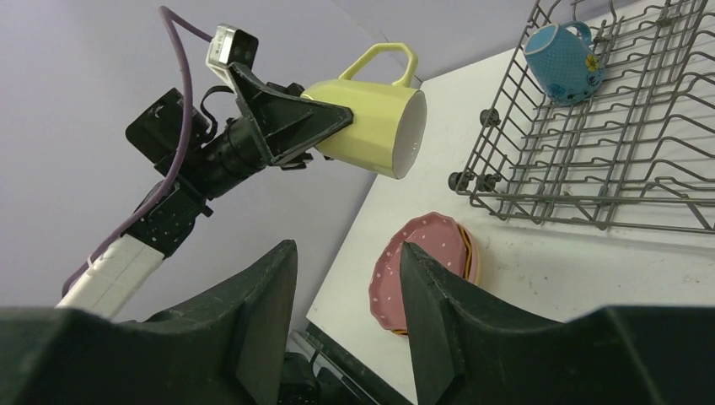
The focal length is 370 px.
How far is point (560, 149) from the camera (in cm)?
53.9
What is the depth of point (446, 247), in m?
0.55
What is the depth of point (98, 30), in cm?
67.1
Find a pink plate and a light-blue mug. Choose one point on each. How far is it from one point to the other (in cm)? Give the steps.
Pink plate: at (430, 229), depth ≈ 60.4 cm
Light-blue mug: at (564, 65), depth ≈ 51.0 cm
Gap in the image plane ≈ 29.3 cm
Depth gap = 60.4 - 51.0 = 9.4 cm
Total distance = √(gap in the image plane² + depth gap²) = √(29.3² + 9.4²) = 30.8 cm
